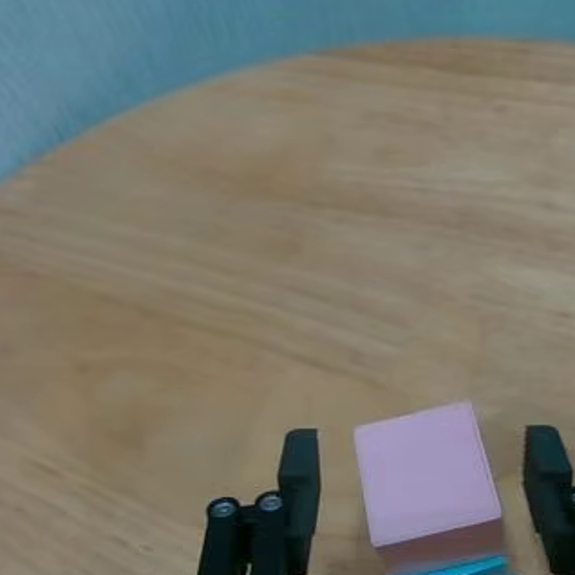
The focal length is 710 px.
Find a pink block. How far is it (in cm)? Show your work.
Position in the image: (427, 481)
Edges: (412, 414), (444, 565)
Apparent size = sqrt((444 - 412)^2 + (565 - 414)^2) = 154 px
True size ≈ 3.5 cm
Depth = focal length * true size / apparent size = 710 * 3.5 / 154 = 16.1 cm
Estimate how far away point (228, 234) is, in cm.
35.2
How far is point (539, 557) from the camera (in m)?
0.23
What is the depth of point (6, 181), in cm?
41.0
